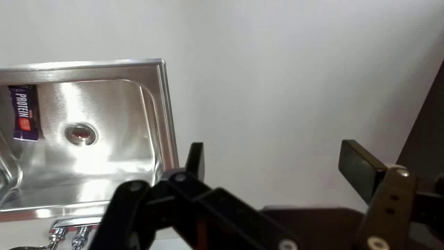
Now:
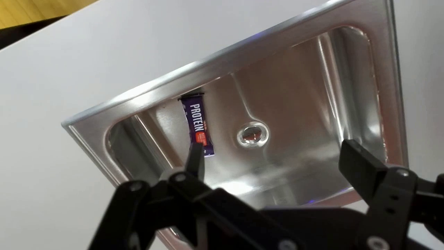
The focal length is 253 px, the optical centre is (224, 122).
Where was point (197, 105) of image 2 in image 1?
[24, 95]
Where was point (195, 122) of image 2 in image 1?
[19, 108]
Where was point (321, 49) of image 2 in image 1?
[141, 87]
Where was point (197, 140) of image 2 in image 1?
[21, 124]
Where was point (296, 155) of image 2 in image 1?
[119, 161]
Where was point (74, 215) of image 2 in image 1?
out of view
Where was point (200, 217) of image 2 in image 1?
on the gripper
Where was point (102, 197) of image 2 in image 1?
out of view
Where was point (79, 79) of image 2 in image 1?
out of view
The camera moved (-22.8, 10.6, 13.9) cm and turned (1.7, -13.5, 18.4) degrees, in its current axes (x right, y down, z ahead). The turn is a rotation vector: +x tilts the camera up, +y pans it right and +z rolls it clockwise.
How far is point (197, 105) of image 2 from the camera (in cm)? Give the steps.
Match in image 1: (24, 95)
Lens distortion: small
Without the rotation = (24, 95) rotated by (-1.7, 13.5, -18.4) degrees = (109, 153)
Shift in x = 109 - 197 = -88 px
Pixels from centre = 109 - 224 = -115 px
Depth = (focal length * move right - pixels from centre * move ahead) / shift = (253 * (-22.8) - (-115) * 13.9) / (-88) = (-5768.4 - (-1598.5)) / (-88) = -4169.9 / (-88) = 47.4 cm
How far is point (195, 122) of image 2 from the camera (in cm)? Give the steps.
Match in image 1: (19, 108)
Lens distortion: small
Without the rotation = (19, 108) rotated by (-1.7, 13.5, -18.4) degrees = (108, 165)
Shift in x = 108 - 195 = -87 px
Pixels from centre = 108 - 224 = -116 px
Depth = (focal length * move right - pixels from centre * move ahead) / shift = (253 * (-22.8) - (-116) * 13.9) / (-87) = (-5768.4 - (-1612.4)) / (-87) = -4156 / (-87) = 47.8 cm
